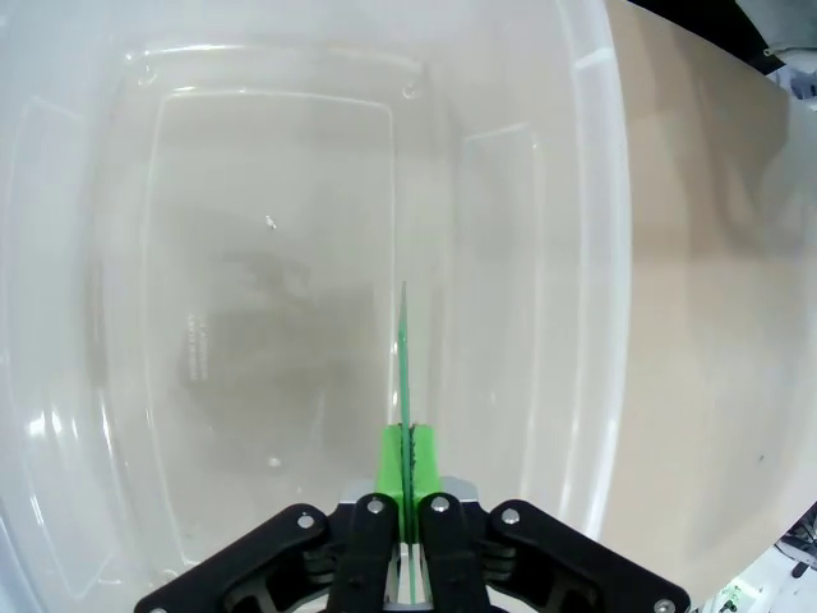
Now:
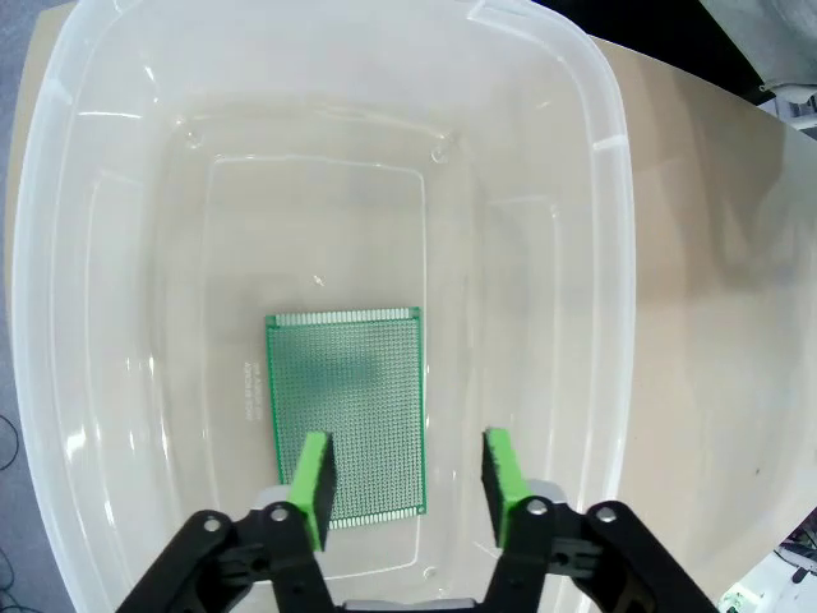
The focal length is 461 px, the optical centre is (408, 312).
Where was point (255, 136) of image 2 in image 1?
[210, 69]
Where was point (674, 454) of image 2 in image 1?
[675, 434]
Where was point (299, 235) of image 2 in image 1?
[252, 173]
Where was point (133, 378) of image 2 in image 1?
[73, 330]
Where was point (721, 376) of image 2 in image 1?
[726, 351]
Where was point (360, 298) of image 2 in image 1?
[319, 243]
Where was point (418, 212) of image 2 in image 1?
[386, 151]
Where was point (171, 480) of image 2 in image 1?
[113, 445]
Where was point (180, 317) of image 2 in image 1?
[122, 263]
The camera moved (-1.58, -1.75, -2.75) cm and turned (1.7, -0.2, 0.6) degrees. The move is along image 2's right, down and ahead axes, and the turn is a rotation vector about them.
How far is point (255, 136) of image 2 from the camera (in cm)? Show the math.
Match in image 1: (210, 69)
Lens distortion: too large to triangulate
Depth ~ 20.8 cm
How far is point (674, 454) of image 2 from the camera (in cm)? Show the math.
Match in image 1: (675, 434)
Lens distortion: too large to triangulate
Depth ~ 33.0 cm
